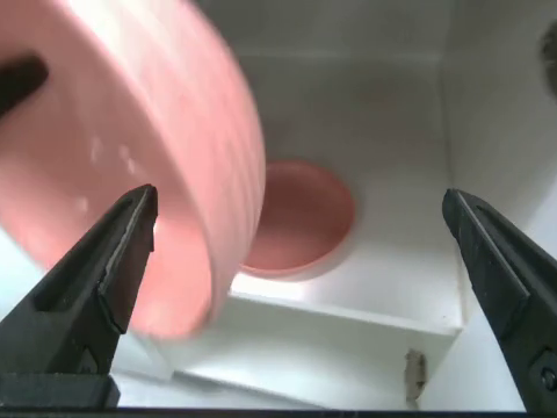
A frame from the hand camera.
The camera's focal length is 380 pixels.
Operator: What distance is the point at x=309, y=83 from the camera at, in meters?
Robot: roughly 0.604 m
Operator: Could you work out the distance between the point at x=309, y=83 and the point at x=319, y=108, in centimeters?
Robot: roughly 7.4 cm
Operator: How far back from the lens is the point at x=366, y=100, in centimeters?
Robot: roughly 55.6 cm
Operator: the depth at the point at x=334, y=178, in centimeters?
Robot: roughly 45.6 cm
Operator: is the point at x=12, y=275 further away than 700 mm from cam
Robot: nope
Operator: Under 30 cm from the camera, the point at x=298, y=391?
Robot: nope
